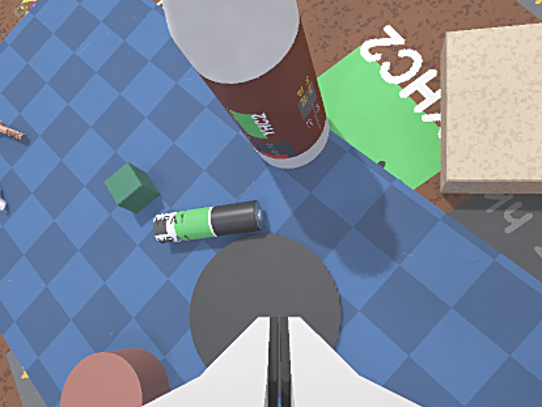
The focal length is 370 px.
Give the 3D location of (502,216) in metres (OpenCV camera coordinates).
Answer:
(0.122, 0.007, 0.190)

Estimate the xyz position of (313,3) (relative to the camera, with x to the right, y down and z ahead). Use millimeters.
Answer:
(30, -136, 263)

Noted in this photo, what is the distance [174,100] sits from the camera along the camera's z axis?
272 mm

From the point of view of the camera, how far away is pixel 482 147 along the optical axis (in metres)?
0.183

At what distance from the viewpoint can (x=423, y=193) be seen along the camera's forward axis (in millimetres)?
205

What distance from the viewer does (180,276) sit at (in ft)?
0.760

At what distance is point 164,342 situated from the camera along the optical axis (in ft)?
0.729

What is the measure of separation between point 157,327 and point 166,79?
0.576ft

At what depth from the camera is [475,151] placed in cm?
18.4

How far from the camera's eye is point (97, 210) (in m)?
0.264

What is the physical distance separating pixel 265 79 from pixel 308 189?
0.089m

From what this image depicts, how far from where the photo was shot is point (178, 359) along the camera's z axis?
217 mm
